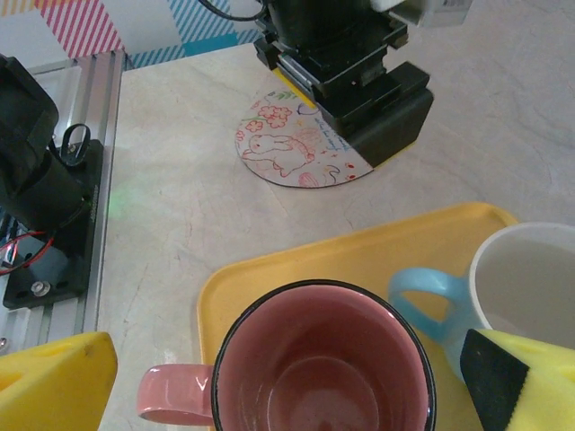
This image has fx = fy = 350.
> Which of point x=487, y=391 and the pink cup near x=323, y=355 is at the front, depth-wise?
point x=487, y=391
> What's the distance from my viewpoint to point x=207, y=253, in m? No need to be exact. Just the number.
0.32
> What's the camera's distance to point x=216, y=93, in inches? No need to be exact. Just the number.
18
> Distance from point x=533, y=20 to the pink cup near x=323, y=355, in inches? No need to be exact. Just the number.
21
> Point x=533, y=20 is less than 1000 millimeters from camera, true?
yes
